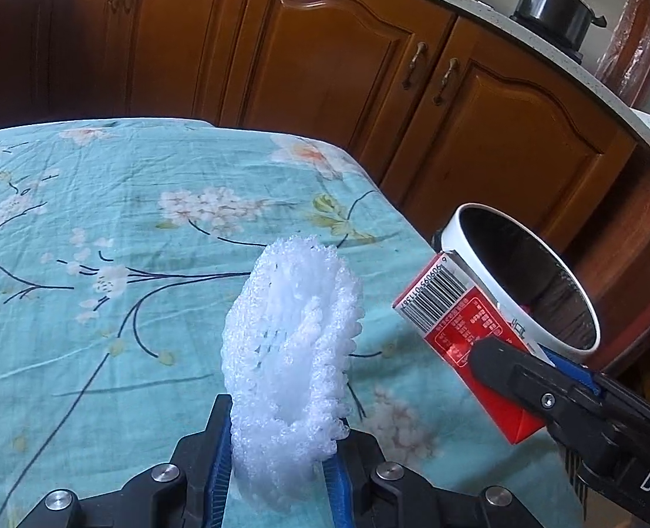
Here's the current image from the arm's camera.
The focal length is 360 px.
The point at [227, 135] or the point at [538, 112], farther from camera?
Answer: point at [538, 112]
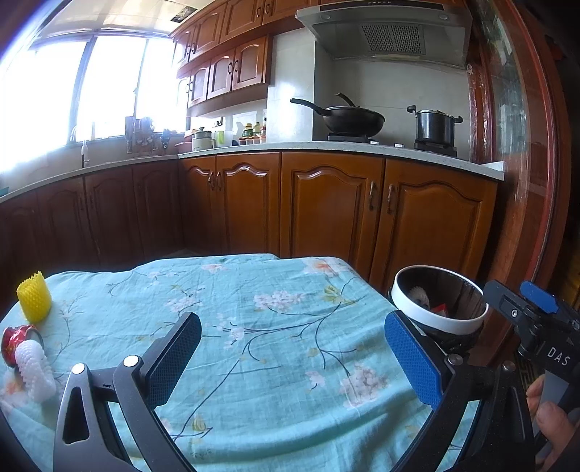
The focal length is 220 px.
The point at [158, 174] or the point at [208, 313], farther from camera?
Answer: point at [158, 174]
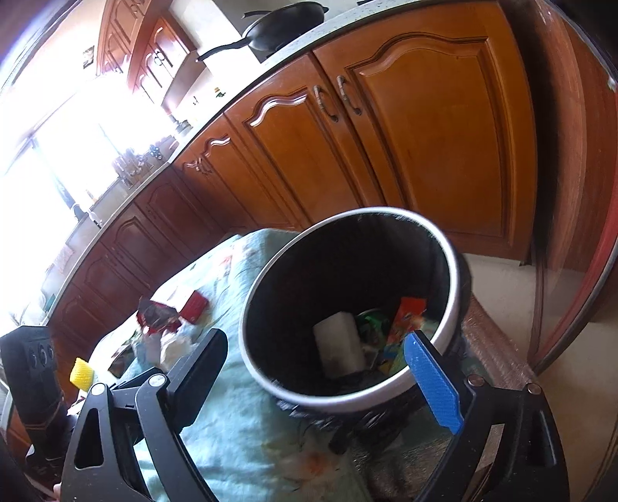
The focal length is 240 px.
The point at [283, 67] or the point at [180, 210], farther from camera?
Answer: point at [180, 210]
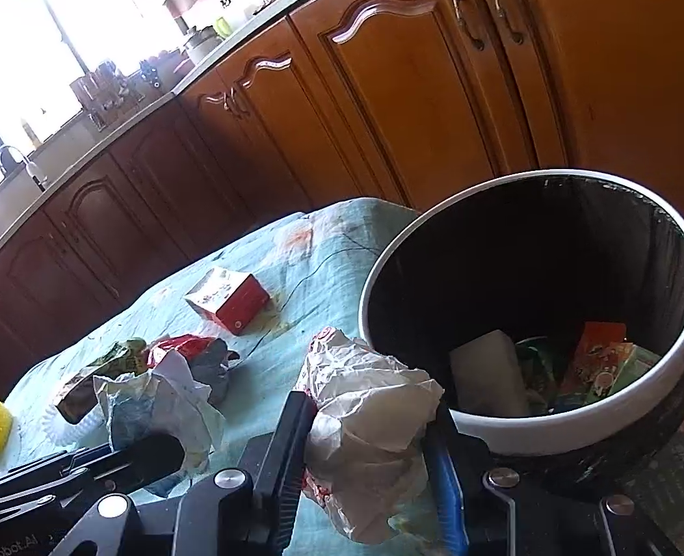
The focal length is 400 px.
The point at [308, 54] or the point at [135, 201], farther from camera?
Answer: point at [135, 201]
